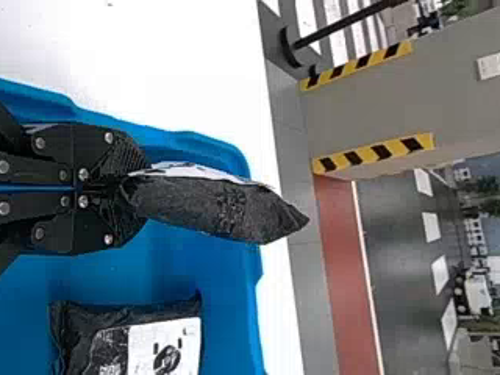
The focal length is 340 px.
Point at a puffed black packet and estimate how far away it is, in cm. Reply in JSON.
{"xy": [114, 339], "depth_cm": 21.5}
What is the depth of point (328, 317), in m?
2.25
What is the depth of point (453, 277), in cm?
808.6
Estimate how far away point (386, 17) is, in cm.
666.1
